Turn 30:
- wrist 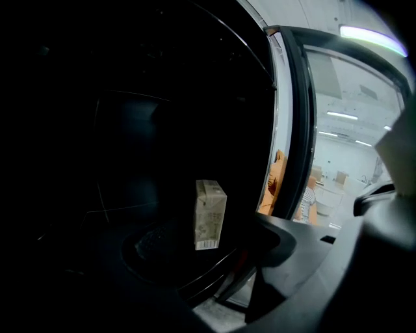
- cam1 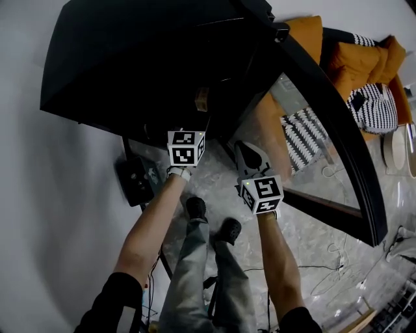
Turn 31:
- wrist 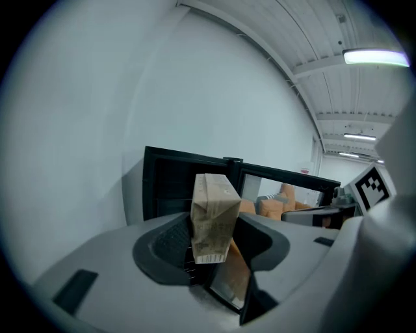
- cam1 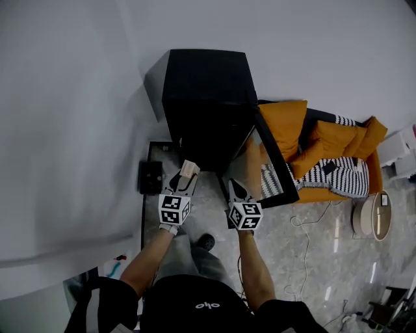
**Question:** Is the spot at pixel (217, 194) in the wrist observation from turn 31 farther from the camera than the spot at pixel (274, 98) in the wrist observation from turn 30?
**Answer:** No.

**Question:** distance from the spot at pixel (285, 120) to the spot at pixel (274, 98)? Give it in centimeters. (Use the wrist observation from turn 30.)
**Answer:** 186.0 cm.

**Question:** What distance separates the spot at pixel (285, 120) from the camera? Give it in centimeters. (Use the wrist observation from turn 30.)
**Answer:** 135.4 cm.

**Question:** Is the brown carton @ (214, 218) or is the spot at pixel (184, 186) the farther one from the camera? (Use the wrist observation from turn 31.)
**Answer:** The spot at pixel (184, 186).

